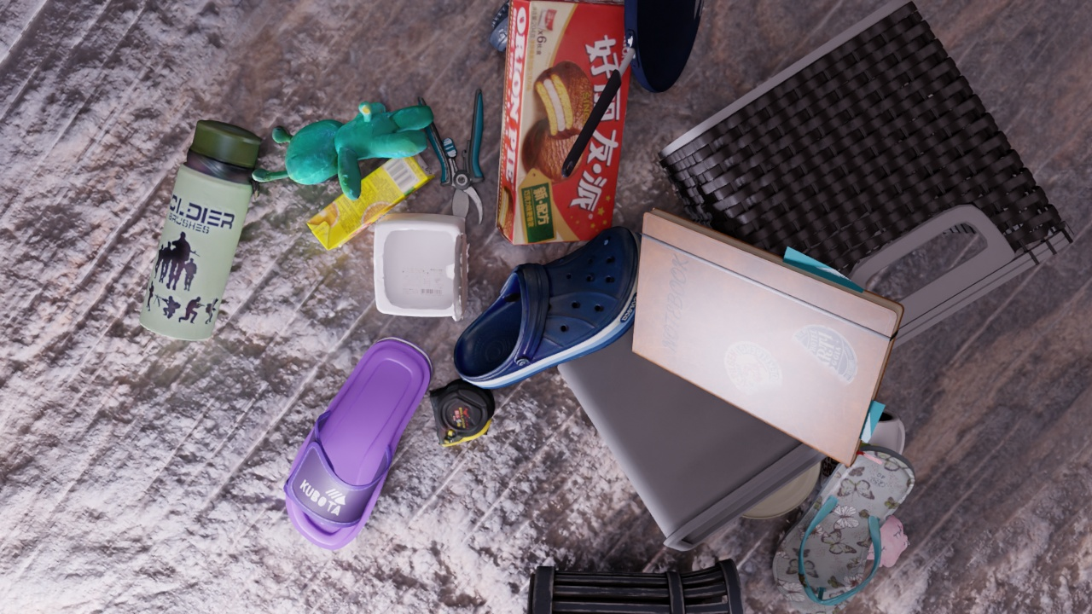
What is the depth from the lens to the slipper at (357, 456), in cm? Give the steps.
Edge pixels: (401, 339), (310, 541)
Real size across the view: about 24.9 cm
Size in the image = sqrt((401 - 310)^2 + (541 - 339)^2) = 222 px
Focal length: about 780 px
Depth = focal length * real size / size in the image = 780 * 24.9 / 222 = 87.5 cm
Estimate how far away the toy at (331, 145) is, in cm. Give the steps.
Edge pixels: (271, 136), (427, 147)
Real size across the view: about 16.1 cm
Size in the image = sqrt((427 - 271)^2 + (147 - 136)^2) = 156 px
Depth = focal length * real size / size in the image = 780 * 16.1 / 156 = 80.5 cm
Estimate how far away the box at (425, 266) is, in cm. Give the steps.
Edge pixels: (420, 213), (420, 317)
Real size across the view: about 10.8 cm
Size in the image = 317 - 213 = 104 px
Depth = focal length * real size / size in the image = 780 * 10.8 / 104 = 81.0 cm
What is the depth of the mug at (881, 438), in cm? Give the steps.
Edge pixels: (820, 484), (899, 419)
Real size across the view: about 11.7 cm
Size in the image = sqrt((899 - 820)^2 + (484 - 419)^2) = 102 px
Depth = focal length * real size / size in the image = 780 * 11.7 / 102 = 89.5 cm
